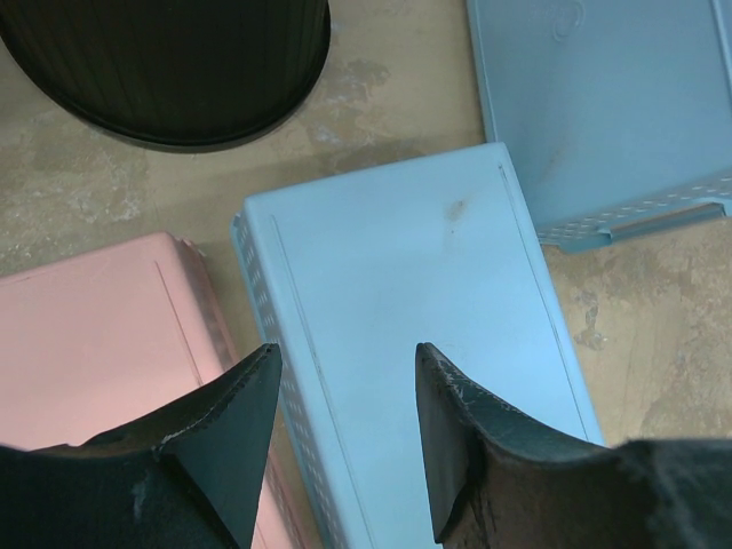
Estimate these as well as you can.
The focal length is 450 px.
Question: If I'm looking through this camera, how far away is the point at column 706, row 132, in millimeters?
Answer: approximately 240 mm

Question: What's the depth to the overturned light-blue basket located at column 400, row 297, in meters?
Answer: approximately 0.280 m

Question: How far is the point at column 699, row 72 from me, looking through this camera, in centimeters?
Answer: approximately 24.1 cm

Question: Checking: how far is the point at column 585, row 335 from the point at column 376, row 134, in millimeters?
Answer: approximately 267 mm

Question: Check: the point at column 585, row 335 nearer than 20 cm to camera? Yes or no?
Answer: no

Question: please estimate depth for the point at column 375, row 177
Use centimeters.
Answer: approximately 28.5 cm

